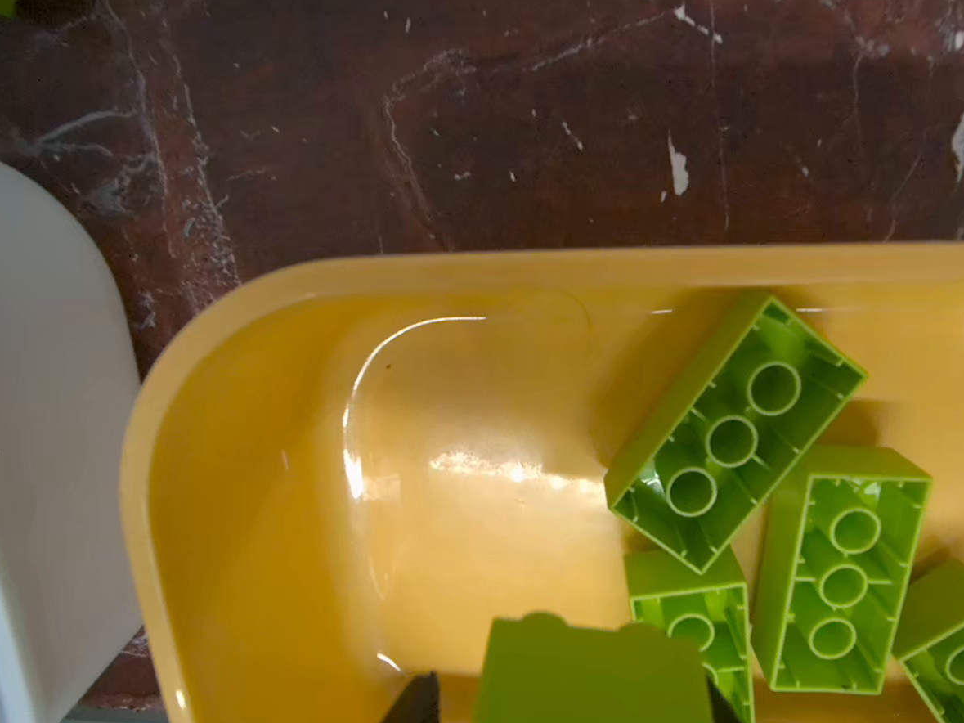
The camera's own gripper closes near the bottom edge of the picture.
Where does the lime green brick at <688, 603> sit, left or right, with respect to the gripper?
right

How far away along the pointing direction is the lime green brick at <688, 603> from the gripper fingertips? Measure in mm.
50

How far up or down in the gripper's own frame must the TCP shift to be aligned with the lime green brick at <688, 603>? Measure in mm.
down 28

